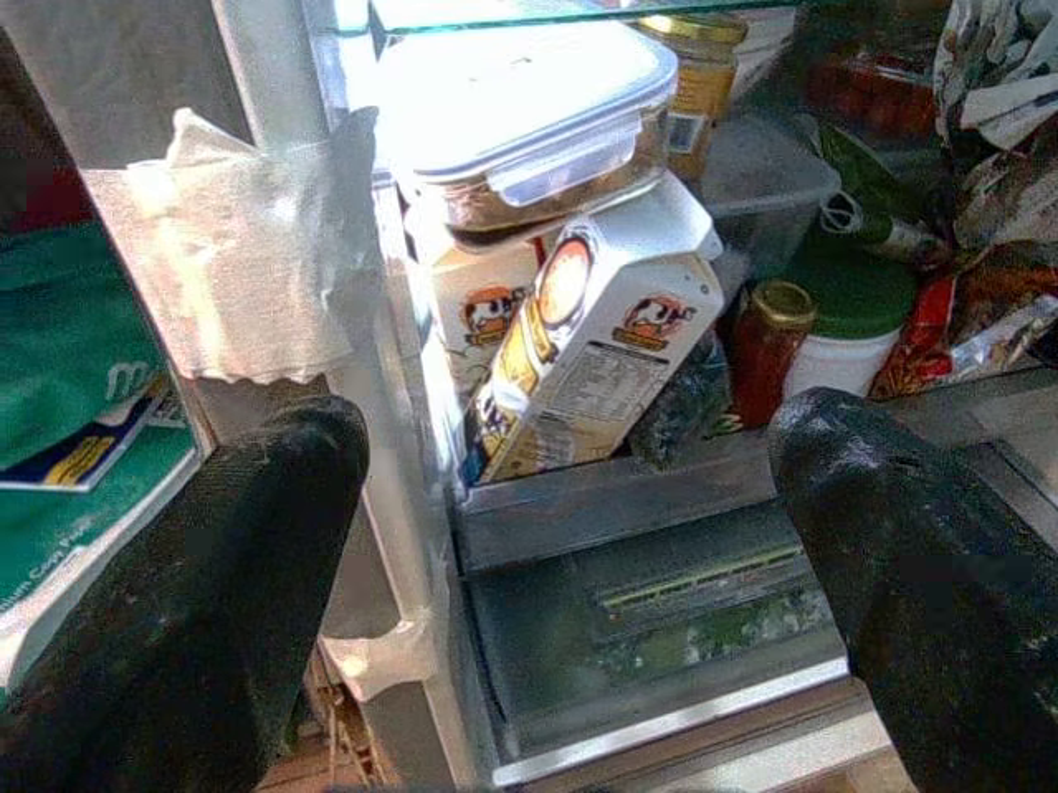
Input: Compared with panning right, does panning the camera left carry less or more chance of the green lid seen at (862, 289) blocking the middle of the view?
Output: Less.
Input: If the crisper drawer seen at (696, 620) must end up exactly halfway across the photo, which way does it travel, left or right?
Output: Left.
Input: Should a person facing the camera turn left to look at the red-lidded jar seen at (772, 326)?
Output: Yes.
